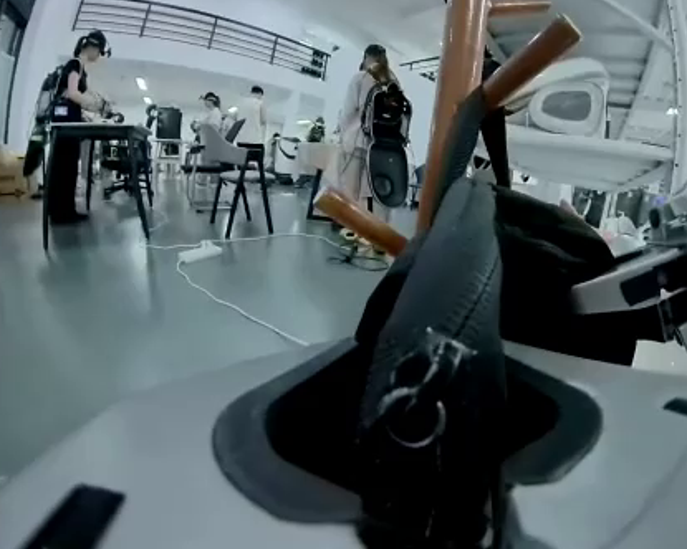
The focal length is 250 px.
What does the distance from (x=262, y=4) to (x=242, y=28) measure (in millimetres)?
702

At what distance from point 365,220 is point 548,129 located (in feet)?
1.928

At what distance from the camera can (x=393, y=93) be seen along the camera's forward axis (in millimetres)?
1323

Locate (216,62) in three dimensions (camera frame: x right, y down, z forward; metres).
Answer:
(-2.775, -3.904, 3.704)

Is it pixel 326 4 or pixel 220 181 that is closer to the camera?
pixel 220 181

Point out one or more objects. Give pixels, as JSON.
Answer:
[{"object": "metal ring", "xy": [408, 402]}]

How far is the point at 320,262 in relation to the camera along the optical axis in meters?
1.518

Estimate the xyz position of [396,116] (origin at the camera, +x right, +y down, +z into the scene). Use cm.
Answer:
(31.7, -104.0, 140.3)

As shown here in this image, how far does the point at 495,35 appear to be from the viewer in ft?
1.616

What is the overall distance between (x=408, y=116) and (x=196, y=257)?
1.590 m

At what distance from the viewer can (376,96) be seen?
1293 millimetres

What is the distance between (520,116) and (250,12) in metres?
6.239

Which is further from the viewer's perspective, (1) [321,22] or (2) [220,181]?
(1) [321,22]

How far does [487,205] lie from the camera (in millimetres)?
94

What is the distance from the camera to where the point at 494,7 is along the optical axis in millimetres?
100

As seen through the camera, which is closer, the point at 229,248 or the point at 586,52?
the point at 586,52

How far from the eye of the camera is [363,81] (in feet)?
4.418

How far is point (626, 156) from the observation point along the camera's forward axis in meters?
0.265
